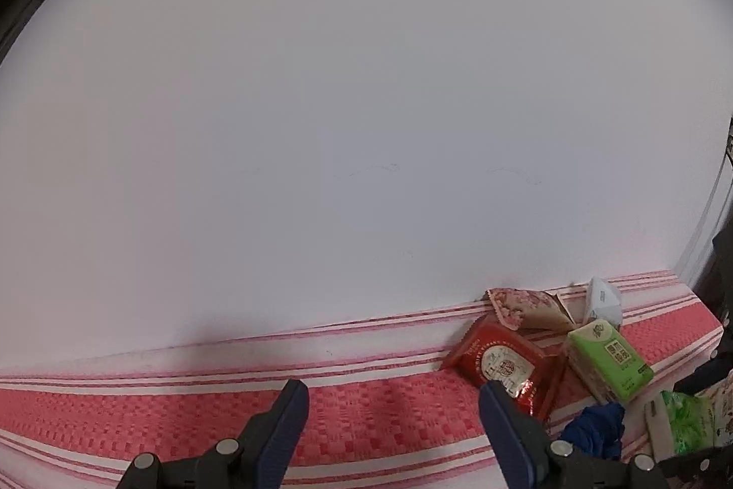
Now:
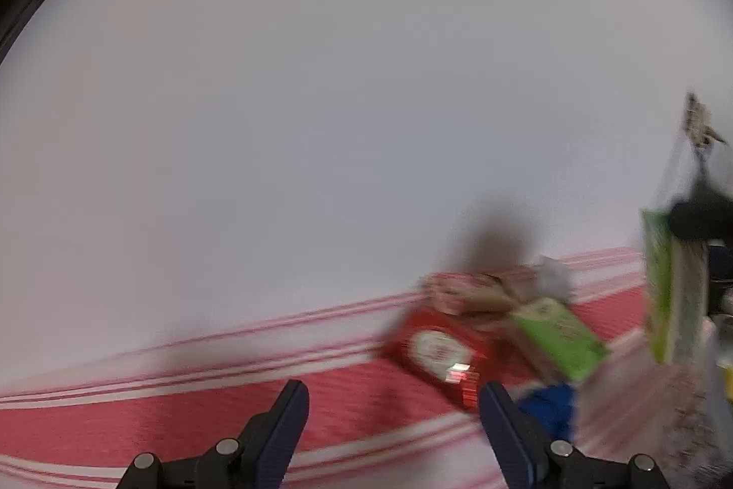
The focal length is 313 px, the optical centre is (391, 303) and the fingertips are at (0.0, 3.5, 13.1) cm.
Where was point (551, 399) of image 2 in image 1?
[599, 415]
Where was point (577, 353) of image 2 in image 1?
[626, 373]
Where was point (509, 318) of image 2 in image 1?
[566, 336]
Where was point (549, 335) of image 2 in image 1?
[601, 354]
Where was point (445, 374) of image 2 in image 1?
[513, 388]
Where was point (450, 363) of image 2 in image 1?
[516, 378]
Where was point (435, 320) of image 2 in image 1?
[498, 334]
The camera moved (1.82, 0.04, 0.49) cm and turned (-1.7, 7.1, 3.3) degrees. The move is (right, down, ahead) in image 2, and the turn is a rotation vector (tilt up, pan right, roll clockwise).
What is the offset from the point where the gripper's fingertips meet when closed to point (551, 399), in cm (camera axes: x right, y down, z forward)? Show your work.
Same point in image 1: (599, 415)
Lens distortion: too large to triangulate
Depth ≈ 14.6 cm
Right of the camera ≈ 8.5 cm
Down from the camera ≈ 5.1 cm
Offset = (right, down, depth) − fingertips = (8.5, 5.1, 14.6) − (0.0, 3.5, 13.1) = (8.5, 1.6, 1.5) cm
Would the fingertips close on that exact spot? no
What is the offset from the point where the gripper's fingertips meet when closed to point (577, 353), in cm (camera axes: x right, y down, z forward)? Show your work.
Same point in image 1: (626, 373)
Lens distortion: too large to triangulate
Depth ≈ 17.2 cm
Right of the camera ≈ 11.8 cm
Down from the camera ≈ 3.2 cm
Offset = (right, down, depth) − fingertips = (11.8, 3.2, 17.2) − (0.0, 3.5, 13.1) = (11.8, -0.3, 4.1) cm
Would the fingertips close on that exact spot? no
